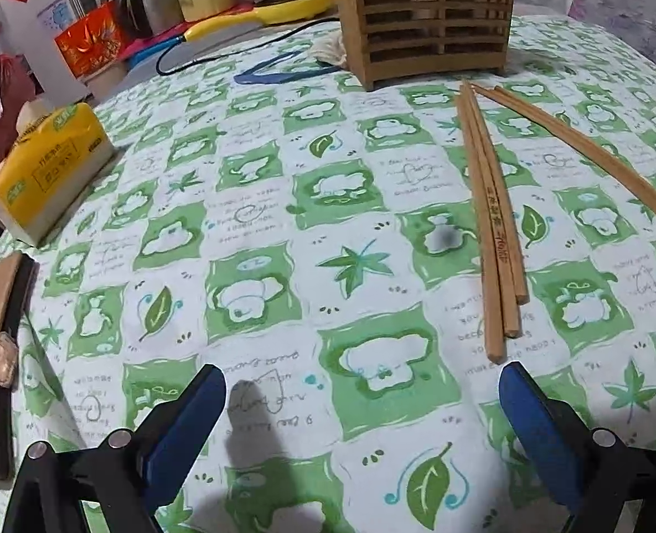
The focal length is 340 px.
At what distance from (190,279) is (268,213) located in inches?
2.08

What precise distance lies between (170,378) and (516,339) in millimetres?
143

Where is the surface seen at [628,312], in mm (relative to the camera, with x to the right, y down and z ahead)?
(136, 21, 109)

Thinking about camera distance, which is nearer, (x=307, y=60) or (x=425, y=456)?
(x=425, y=456)

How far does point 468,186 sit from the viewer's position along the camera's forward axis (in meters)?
0.17

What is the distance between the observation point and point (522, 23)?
1.178 ft

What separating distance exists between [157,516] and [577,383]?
17.0 centimetres

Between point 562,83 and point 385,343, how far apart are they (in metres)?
0.31

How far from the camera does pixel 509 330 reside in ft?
0.38

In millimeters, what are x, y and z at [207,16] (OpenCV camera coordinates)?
(-336, -651, 678)

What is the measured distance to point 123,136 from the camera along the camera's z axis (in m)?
0.29

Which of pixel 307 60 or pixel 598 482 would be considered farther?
pixel 307 60

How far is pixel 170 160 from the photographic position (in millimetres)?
233

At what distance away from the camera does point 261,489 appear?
9.8 centimetres

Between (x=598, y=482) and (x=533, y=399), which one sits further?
(x=533, y=399)

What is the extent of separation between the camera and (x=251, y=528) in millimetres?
89

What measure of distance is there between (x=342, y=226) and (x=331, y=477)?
0.11 metres

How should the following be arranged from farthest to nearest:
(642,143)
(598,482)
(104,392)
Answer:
(642,143)
(104,392)
(598,482)

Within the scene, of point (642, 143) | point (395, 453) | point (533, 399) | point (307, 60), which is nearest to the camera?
point (533, 399)

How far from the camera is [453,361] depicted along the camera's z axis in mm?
116

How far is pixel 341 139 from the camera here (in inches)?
8.18

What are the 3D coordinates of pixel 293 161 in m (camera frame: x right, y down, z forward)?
(-0.022, -0.064, 0.201)
